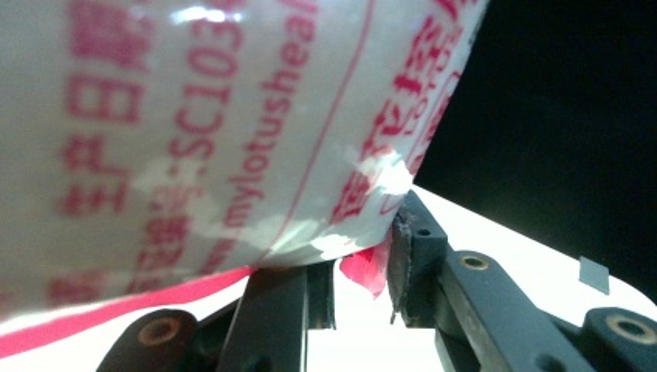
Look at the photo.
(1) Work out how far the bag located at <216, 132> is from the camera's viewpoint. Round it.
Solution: 2 in
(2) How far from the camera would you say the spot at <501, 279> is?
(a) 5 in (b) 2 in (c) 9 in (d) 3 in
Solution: d
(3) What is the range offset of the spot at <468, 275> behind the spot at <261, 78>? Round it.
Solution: 1 in
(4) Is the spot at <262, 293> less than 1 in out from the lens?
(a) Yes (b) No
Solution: b
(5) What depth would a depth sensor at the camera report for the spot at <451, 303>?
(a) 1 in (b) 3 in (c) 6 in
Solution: b
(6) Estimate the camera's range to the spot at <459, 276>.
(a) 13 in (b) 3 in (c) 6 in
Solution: b
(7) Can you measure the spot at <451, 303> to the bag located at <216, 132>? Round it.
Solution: 2 in
